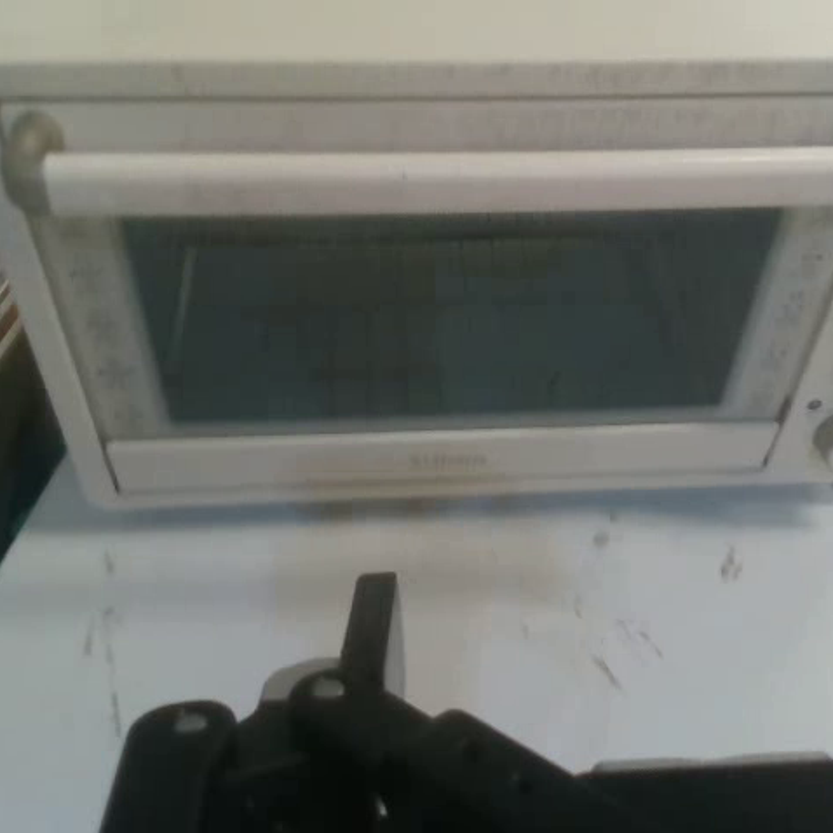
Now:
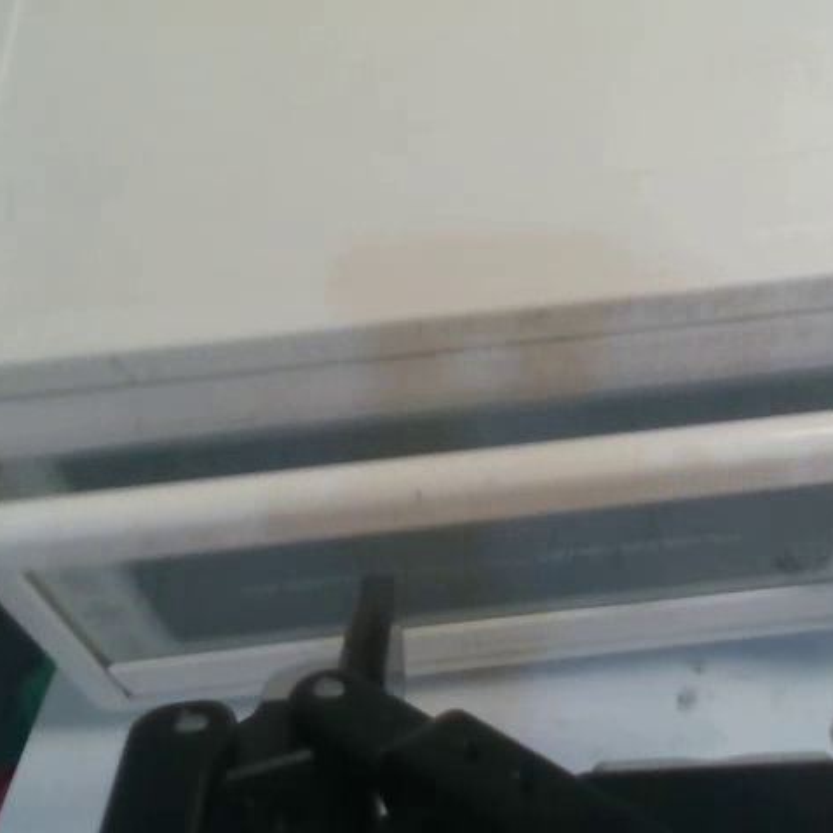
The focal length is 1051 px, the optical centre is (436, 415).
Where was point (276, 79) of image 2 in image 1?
out of view
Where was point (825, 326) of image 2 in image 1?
[715, 112]
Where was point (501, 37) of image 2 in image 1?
out of view
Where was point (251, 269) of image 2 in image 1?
[285, 27]
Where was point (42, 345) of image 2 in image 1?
[122, 55]
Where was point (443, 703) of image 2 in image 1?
[392, 523]
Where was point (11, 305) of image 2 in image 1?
[98, 33]
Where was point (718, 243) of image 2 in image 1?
[639, 39]
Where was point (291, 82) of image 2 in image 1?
out of view
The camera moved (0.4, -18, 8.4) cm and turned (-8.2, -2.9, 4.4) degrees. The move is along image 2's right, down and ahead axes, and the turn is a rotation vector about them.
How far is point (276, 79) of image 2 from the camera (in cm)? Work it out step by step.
Match in image 1: out of view, so can't triangulate
Depth: about 40.7 cm
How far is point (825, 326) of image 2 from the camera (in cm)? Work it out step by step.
Match in image 1: (715, 112)
Lens distortion: small
Corrected for the turn = (715, 112) rotated by (8.2, 2.9, -4.4) degrees = (758, -90)
Parallax in y = -90 - 326 = -416 px
Pixels from centre = -90 - 415 = -505 px
Depth = (focal length * move down - pixels from centre * move ahead) / parallax = (1051 * (-18) - (-505) * 8.4) / (-416) = (-18918 - (-4242)) / (-416) = -14676 / (-416) = 35.3 cm
